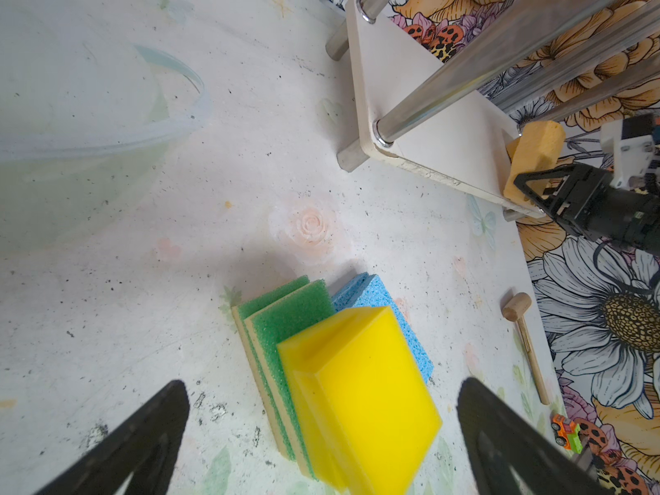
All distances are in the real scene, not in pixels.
Next, the distance between pixel <114, 18> and pixel <249, 194>.

about 16.9 cm

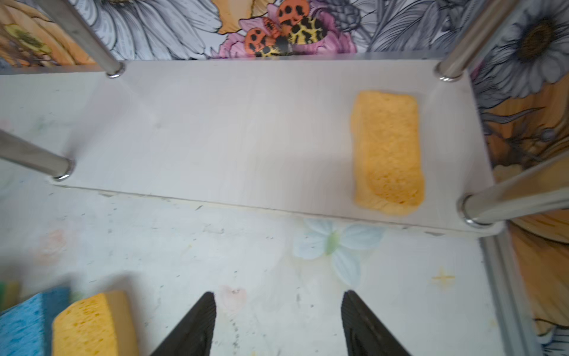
Next, the distance between pixel <333, 200> and pixel <159, 239>.

about 23.8 cm

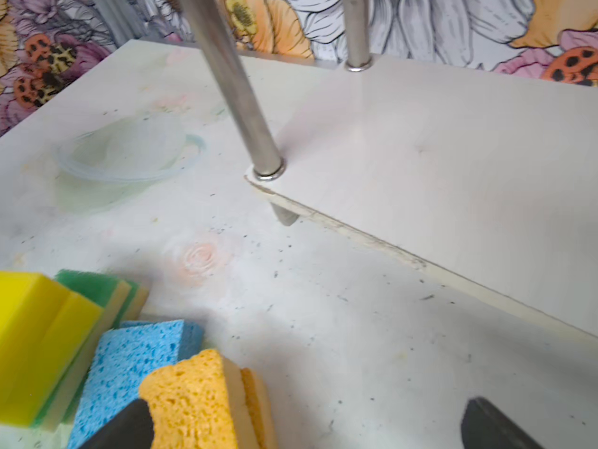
Next, the distance between pixel <244, 270> and pixel <13, 413>.

about 18.3 cm

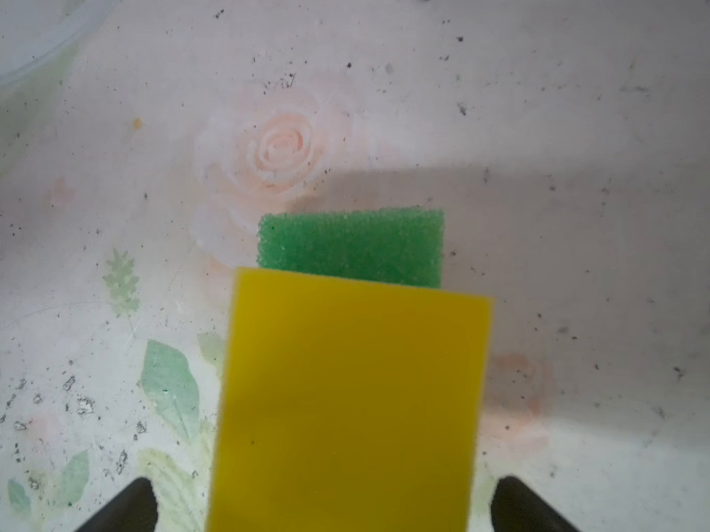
Next, the distance between pixel <163, 337> and pixel <365, 34>.

about 17.6 cm

